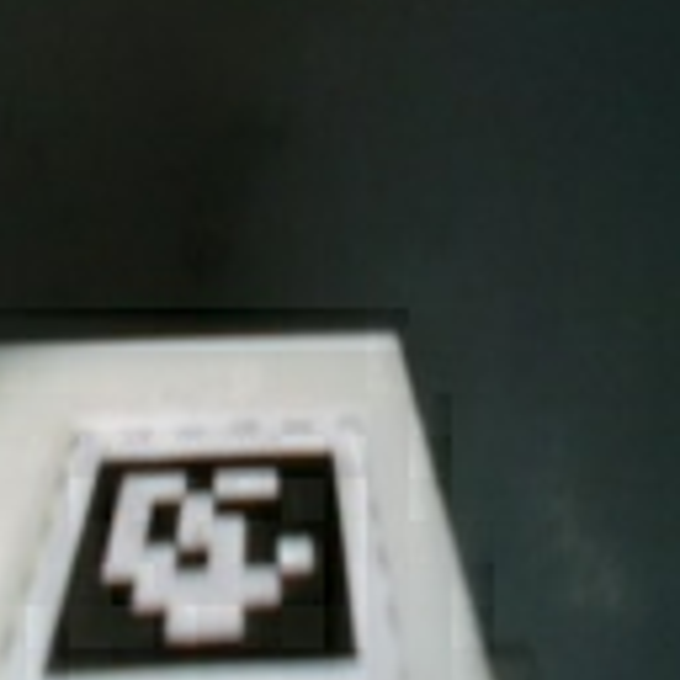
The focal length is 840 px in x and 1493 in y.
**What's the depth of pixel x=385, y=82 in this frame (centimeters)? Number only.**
12.7

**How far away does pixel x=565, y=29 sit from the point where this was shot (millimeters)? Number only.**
128

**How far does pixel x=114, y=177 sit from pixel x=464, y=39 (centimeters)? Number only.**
5.5

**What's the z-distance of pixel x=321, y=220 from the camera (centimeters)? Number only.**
13.1

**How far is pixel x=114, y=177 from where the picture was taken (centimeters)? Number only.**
12.6

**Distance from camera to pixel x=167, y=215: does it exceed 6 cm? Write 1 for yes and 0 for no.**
1

